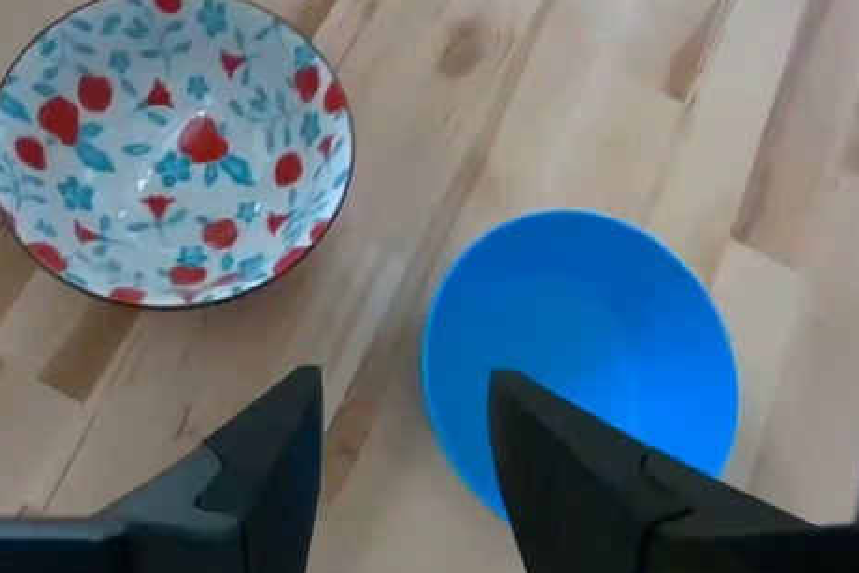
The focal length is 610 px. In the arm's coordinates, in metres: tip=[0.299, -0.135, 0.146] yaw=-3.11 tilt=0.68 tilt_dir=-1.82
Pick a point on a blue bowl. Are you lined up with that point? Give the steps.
Blue bowl: at (574, 307)
Where the gripper would land if lowered vertically: (309, 445)
Gap right in the picture ≈ 0.115 m
Gap up in the picture ≈ 0.060 m
Picture right, in the arm's axes = (cos(yaw), sin(yaw)) = (cos(-3.11), sin(-3.11)) = (-1.000, -0.032)
Picture up, in the arm's axes = (-sin(yaw), cos(yaw)) = (0.032, -1.000)
Move = gap right * picture right + gap up * picture up = 0.115 * (-1.000, -0.032) + 0.060 * (0.032, -1.000) = (-0.113, -0.064) m
Target = tip + move = (0.299, -0.135) + (-0.113, -0.064) = (0.186, -0.199) m
Distance to move = sqrt((-0.113)^2 + (-0.064)^2) = 0.130 m
Lined up (within 0.02 m)? 0.130 >= 0.02, so no
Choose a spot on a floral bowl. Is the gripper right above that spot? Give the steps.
Floral bowl: at (172, 122)
Where the gripper would land if lowered vertically: (309, 445)
Gap right in the picture ≈ -0.063 m
Gap up in the picture ≈ 0.129 m
Picture right, in the arm's axes = (cos(yaw), sin(yaw)) = (cos(-3.11), sin(-3.11)) = (-1.000, -0.032)
Picture up, in the arm's axes = (-sin(yaw), cos(yaw)) = (0.032, -1.000)
Move = gap right * picture right + gap up * picture up = -0.063 * (-1.000, -0.032) + 0.129 * (0.032, -1.000) = (0.067, -0.127) m
Target = tip + move = (0.299, -0.135) + (0.067, -0.127) = (0.366, -0.262) m
Distance to move = sqrt(0.067^2 + (-0.127)^2) = 0.144 m
Lined up (within 0.02 m)? 0.144 >= 0.02, so no
